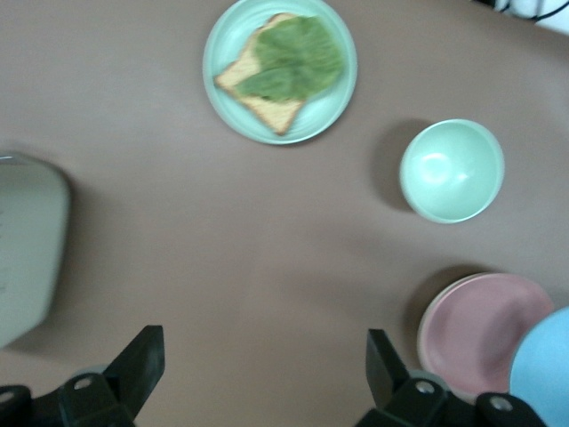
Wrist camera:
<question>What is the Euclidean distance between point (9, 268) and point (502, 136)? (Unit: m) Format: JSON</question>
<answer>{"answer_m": 0.669}</answer>
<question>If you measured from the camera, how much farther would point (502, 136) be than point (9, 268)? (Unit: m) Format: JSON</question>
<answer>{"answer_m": 0.113}</answer>
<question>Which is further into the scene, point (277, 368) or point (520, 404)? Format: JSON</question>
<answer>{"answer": "point (277, 368)"}</answer>
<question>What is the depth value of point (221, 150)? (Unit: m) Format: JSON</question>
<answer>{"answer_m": 0.492}</answer>
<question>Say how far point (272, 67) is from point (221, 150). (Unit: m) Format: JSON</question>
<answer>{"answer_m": 0.133}</answer>
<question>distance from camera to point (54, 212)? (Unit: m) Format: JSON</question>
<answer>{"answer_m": 0.451}</answer>
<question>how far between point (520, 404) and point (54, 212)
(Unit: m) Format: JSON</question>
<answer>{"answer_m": 0.518}</answer>
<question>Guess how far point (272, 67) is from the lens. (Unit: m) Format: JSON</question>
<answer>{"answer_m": 0.449}</answer>
